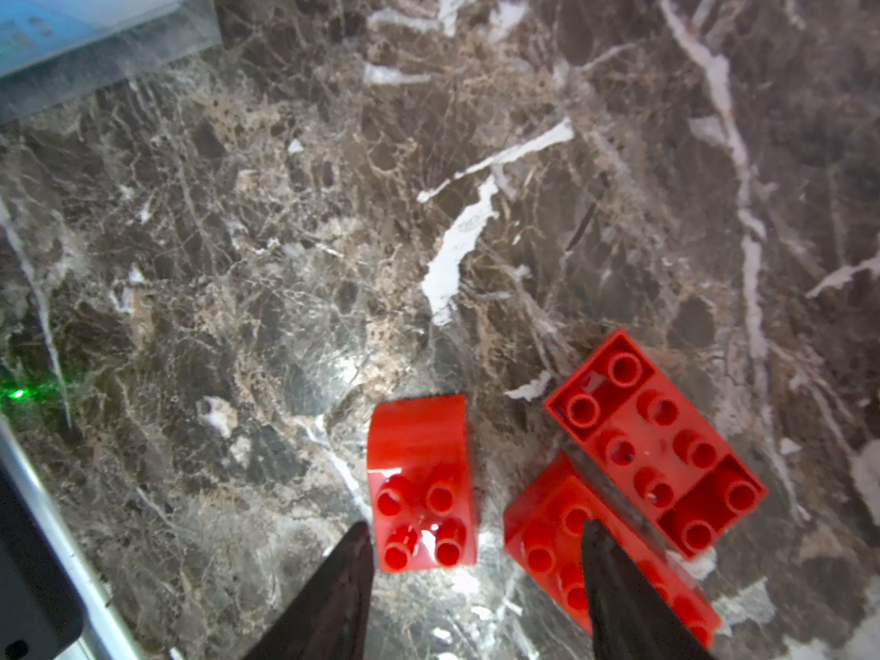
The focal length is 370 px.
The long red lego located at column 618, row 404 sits 11 centimetres from the camera.
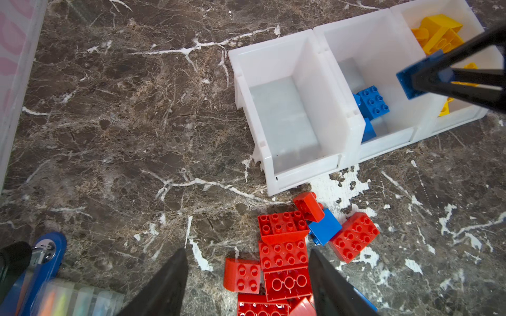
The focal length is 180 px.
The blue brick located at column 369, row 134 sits 28 centimetres from the camera.
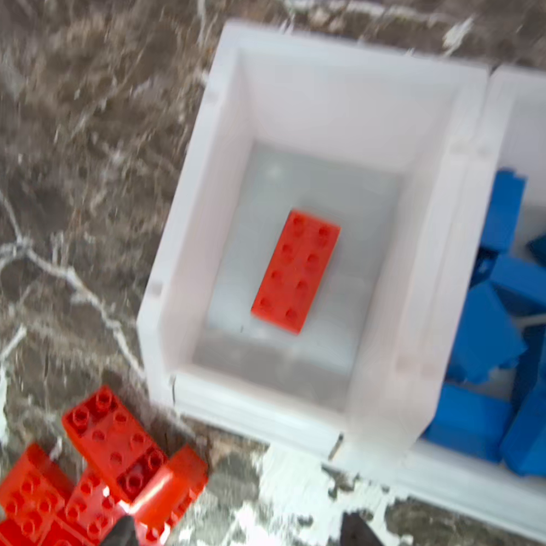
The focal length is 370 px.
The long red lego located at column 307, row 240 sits 22 centimetres from the camera.
